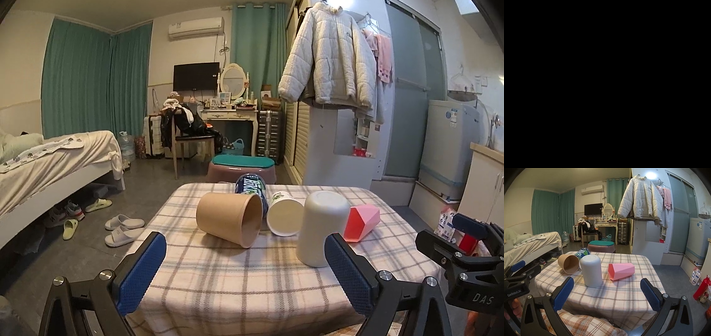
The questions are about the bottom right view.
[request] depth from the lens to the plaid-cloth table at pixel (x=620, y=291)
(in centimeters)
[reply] 24.5cm
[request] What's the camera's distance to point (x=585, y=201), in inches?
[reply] 101.6in
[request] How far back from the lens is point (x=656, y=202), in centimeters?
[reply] 74.5cm
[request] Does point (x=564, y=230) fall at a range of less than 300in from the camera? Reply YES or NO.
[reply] YES
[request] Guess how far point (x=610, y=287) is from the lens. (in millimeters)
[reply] 267mm
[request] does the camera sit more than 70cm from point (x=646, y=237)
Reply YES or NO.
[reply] YES
